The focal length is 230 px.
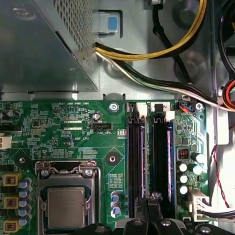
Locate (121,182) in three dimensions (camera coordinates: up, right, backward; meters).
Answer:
(-0.055, 0.004, -0.190)

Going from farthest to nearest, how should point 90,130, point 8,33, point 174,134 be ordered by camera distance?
point 90,130 → point 174,134 → point 8,33

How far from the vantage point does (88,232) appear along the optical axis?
0.316 feet

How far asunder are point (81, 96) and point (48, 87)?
0.03 meters

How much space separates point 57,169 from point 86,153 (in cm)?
2.6

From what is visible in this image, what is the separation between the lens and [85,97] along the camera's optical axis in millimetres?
199

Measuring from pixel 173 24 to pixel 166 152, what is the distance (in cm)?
11.7

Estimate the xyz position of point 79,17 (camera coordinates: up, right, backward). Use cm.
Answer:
(5.2, -2.0, -11.8)

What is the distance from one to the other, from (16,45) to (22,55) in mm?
13

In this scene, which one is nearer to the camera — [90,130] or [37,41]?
[37,41]

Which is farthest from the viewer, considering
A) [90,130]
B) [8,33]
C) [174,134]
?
[90,130]

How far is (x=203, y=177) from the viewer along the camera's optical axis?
18.2 centimetres

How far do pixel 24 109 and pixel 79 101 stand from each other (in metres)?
0.05

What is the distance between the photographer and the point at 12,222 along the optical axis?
182 millimetres

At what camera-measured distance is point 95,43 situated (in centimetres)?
18.0

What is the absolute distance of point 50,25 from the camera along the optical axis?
7.4cm

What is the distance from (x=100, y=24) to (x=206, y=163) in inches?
6.18

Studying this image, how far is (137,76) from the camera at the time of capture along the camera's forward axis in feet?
0.60

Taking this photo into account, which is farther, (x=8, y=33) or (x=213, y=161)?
(x=213, y=161)

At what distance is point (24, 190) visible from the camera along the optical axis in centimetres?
18.7

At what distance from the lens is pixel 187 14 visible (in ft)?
0.67

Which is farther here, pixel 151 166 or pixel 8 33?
pixel 151 166

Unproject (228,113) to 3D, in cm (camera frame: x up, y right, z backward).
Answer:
(0.3, 10.3, -20.1)
